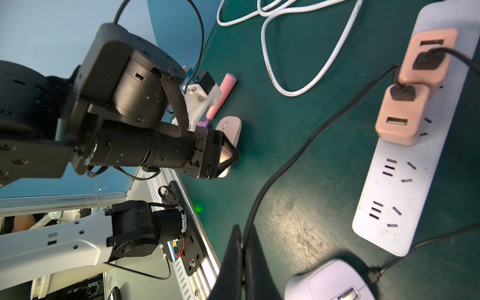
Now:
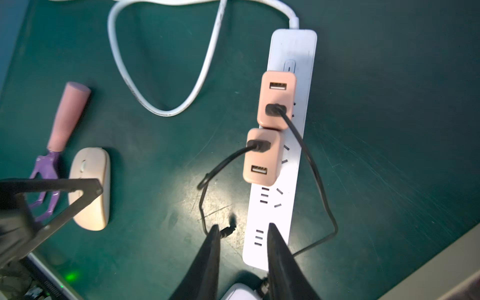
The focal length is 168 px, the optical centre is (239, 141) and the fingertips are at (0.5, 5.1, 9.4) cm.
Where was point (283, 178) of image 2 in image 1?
[420, 152]
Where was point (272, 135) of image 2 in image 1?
[419, 86]
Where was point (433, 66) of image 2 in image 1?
out of view
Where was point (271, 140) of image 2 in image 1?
[417, 90]
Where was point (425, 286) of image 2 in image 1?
out of view
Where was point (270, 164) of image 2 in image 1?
[412, 116]
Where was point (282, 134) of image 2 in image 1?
[431, 90]
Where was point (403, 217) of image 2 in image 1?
out of view
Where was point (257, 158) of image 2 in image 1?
[396, 108]
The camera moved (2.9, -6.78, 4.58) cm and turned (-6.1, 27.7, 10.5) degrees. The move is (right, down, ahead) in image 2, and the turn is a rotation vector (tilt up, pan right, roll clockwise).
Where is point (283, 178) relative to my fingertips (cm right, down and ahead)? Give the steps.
Match in image 1: (420, 152)
Lens distortion: small
With the camera's turn undone = (420, 152) rotated by (6.1, -27.7, -10.5) degrees = (297, 115)
Parallax in y = 115 - 178 = -63 px
Pixels from centre = 115 - 141 = -26 px
Depth = (focal length * move down - pixels from centre * move ahead) / parallax = (168 * (-6.78) - (-26) * 4.58) / (-63) = (-1139.04 - (-119.08)) / (-63) = -1019.96 / (-63) = 16.2 cm
Right of the camera ~ 4.2 cm
Down from the camera ~ 3.3 cm
Offset = (right, down, depth) - fingertips = (4.2, 3.3, 16.2) - (0.5, 5.1, 9.4) = (3.7, -1.8, 6.8) cm
Between the fingers? no
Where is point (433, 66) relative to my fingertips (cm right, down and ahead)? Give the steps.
Match in image 1: out of view, so can't triangulate
Depth ~ 16.7 cm
Right of the camera ~ 19.3 cm
Down from the camera ~ -6.9 cm
Offset = (right, down, depth) - fingertips = (19.3, -6.9, 16.7) - (0.5, 5.1, 9.4) = (18.8, -12.0, 7.3) cm
Between the fingers? no
